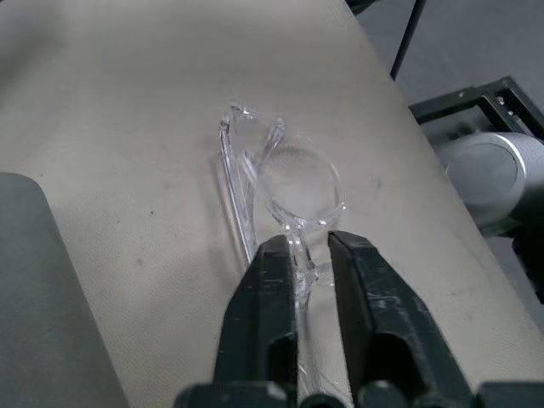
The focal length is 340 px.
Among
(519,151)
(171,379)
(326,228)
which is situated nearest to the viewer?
(171,379)

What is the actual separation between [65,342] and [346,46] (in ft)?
0.53

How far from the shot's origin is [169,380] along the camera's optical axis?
3.93 inches

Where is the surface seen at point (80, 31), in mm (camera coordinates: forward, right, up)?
(152, -87, 80)

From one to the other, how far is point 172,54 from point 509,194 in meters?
0.28

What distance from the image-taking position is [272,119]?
140mm

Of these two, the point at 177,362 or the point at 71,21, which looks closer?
the point at 177,362

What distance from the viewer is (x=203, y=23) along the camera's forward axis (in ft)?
0.52

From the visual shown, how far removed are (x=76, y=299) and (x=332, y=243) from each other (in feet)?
0.26

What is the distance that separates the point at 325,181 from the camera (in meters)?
0.13

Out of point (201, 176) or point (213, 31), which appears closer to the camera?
point (201, 176)

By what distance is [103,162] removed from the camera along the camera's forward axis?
5.02 inches

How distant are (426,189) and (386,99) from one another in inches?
1.76

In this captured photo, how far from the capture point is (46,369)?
90 millimetres

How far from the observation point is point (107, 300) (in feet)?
0.36

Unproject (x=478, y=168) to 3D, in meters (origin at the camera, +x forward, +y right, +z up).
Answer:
(0.284, 0.177, 0.032)

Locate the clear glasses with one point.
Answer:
(293, 183)

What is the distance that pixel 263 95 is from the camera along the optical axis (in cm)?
14.4
